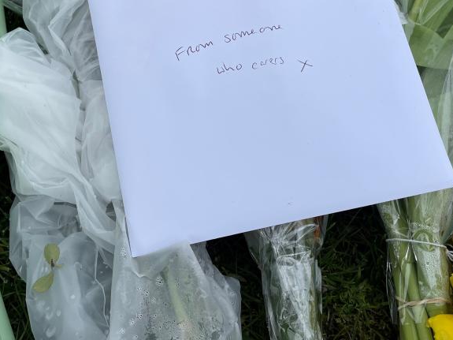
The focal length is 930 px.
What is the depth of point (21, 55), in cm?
52.9
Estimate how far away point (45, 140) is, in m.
0.518
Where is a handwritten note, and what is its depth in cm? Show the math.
Location: (258, 80)
Endpoints: (98, 42), (435, 124)
Apparent span = sqrt((435 - 98)**2 + (124 - 42)**2) = 347 px
True span ~ 18.5 cm
Depth = focal length * true span / apparent span = 930 * 18.5 / 347 = 49.6 cm
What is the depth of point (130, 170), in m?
0.489
